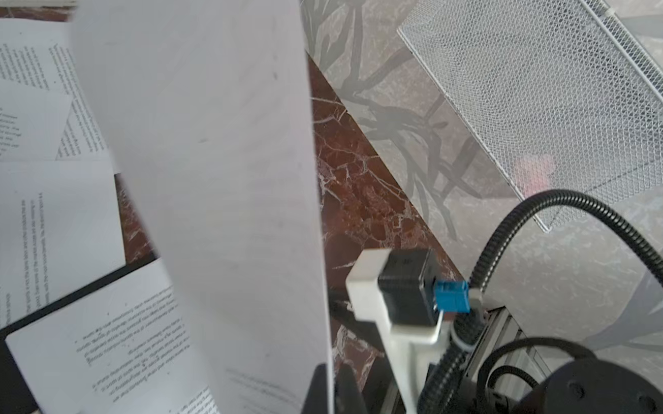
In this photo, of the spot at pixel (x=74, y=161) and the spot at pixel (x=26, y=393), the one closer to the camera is the spot at pixel (x=26, y=393).
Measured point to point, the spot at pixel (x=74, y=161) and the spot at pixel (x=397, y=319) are 37.5 cm apart.
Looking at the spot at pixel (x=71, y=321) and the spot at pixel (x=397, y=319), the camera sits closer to the spot at pixel (x=397, y=319).
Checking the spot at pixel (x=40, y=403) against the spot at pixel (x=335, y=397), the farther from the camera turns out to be the spot at pixel (x=40, y=403).
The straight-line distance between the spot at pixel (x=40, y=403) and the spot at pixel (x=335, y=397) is 32.7 cm.
